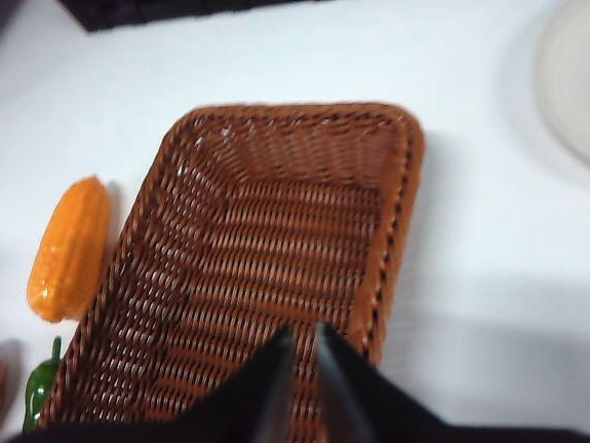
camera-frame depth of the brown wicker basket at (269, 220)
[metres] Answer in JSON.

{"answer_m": 0.364}

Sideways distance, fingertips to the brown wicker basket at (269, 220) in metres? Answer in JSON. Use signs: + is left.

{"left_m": 0.029}

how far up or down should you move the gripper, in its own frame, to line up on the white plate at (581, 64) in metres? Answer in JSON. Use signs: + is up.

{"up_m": 0.073}

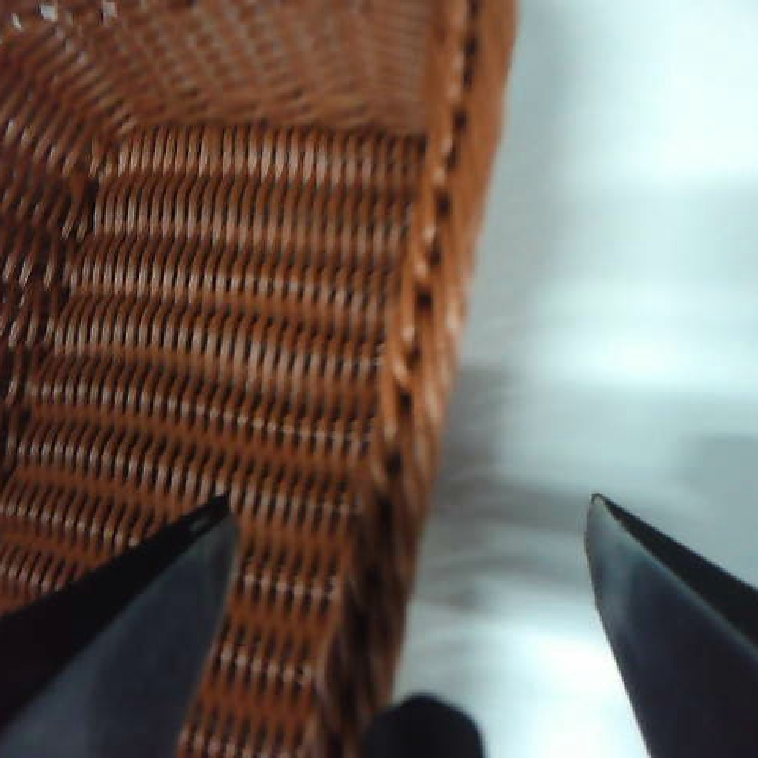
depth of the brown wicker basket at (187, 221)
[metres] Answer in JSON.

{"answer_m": 0.230}

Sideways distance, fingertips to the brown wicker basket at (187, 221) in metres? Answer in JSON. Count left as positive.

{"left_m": 0.073}

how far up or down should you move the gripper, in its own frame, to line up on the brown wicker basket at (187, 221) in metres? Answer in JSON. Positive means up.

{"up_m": 0.036}

